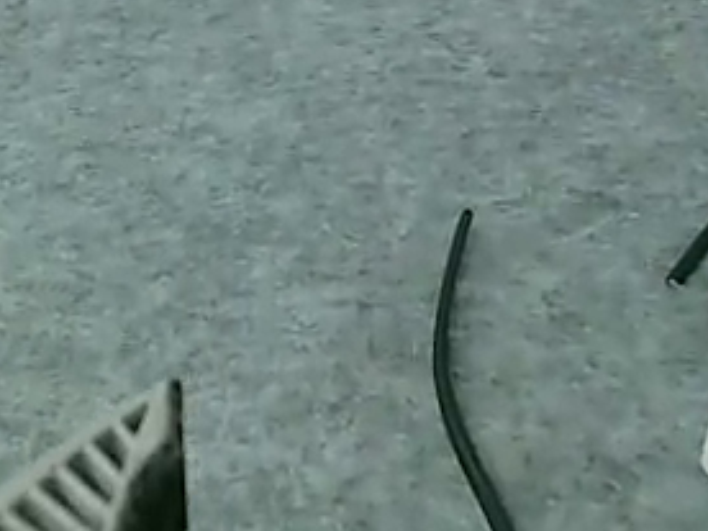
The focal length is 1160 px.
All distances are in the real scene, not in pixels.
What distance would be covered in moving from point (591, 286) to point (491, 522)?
0.080m

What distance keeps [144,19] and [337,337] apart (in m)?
0.183

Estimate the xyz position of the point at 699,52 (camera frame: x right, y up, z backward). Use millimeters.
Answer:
(112, 69, -379)

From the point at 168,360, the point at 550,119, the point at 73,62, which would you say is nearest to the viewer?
the point at 168,360

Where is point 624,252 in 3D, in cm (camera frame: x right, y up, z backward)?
(7.1, 0.4, -30.8)

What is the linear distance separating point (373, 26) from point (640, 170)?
118 millimetres

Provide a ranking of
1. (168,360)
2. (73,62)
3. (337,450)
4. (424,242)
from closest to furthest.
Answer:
(337,450) < (168,360) < (424,242) < (73,62)

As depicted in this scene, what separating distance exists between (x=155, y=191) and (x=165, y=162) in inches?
0.57

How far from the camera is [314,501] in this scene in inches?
10.04

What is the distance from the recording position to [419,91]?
0.373 metres

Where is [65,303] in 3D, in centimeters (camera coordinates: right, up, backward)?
(-7.7, -1.0, -30.9)

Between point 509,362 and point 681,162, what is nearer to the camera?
point 509,362

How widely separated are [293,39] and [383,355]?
15.7 cm

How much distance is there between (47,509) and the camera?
0.105 metres

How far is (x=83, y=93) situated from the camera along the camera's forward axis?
386 millimetres

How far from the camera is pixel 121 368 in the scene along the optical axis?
11.40 inches

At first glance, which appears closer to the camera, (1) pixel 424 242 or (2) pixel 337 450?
(2) pixel 337 450

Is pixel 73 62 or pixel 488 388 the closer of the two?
pixel 488 388

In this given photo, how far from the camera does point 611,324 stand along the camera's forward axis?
289mm

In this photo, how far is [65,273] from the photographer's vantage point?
317mm

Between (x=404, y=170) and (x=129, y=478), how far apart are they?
0.787 feet

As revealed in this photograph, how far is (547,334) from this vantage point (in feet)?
0.944

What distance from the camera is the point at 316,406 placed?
0.276 meters
